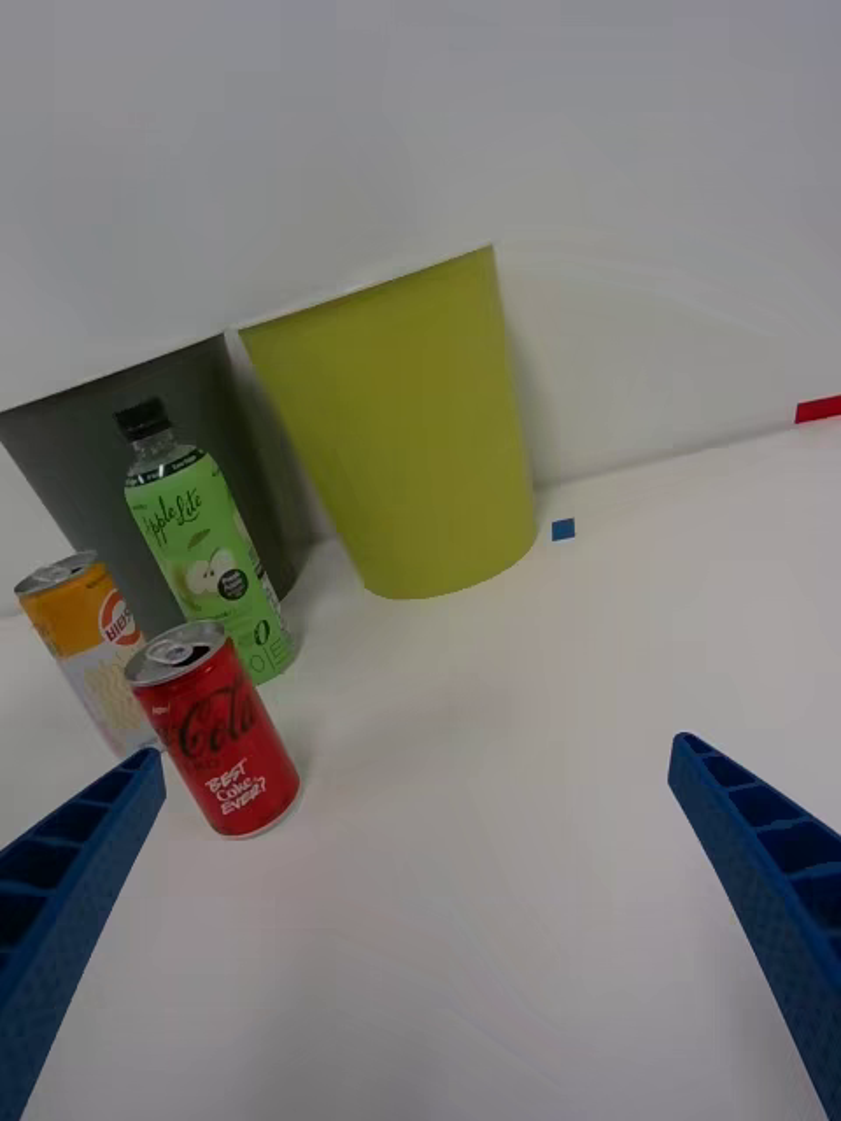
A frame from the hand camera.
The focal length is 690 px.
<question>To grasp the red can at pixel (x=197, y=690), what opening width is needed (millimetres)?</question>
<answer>49 mm or so.</answer>
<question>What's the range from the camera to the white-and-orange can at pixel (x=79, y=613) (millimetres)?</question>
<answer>I'd say 406 mm.</answer>
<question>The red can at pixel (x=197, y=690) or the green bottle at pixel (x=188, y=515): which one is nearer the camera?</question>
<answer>The nearer one is the red can.</answer>
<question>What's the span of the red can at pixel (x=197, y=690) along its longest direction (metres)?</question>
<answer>Around 0.110 m long.</answer>
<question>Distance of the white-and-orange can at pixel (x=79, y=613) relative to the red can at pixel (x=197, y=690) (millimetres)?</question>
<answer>My estimate is 137 mm.</answer>
